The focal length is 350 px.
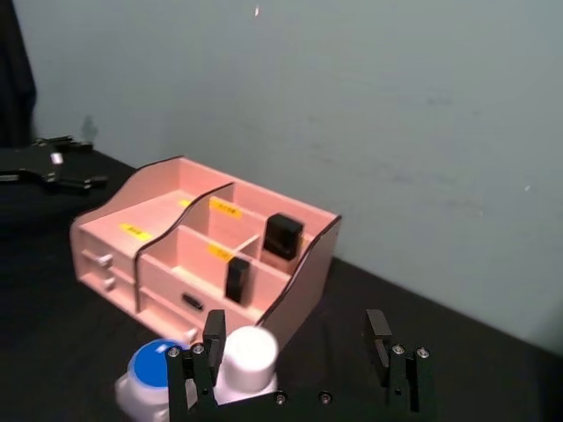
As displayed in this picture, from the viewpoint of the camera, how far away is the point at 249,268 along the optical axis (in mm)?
347

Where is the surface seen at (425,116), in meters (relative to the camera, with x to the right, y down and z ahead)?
(0.201, -0.131, 0.475)

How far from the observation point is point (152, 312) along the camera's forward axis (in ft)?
1.367

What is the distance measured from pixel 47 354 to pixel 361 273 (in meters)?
0.436

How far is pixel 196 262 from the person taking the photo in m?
0.424

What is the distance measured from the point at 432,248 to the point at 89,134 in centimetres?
84.9

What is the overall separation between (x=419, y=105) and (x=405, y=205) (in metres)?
0.147

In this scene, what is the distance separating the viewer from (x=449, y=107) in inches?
17.97

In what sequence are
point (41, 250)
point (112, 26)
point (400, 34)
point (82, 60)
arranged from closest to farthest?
point (400, 34) → point (41, 250) → point (112, 26) → point (82, 60)

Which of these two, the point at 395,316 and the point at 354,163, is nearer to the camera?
the point at 395,316

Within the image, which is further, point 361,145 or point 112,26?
point 112,26

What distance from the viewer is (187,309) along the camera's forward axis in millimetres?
369

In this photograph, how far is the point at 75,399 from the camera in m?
0.320

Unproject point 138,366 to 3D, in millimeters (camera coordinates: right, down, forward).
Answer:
(-122, 134, 298)

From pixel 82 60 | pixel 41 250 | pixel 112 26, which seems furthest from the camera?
pixel 82 60

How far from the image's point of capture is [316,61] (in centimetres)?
52.7

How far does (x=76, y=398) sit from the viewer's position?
320 mm

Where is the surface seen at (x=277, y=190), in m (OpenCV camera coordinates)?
(-0.003, -0.039, 0.640)

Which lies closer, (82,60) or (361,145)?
(361,145)

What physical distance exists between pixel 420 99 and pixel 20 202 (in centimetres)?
67.9

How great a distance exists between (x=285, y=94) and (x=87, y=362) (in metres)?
0.462

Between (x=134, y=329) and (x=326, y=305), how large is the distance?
251mm

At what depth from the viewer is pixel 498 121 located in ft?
1.423
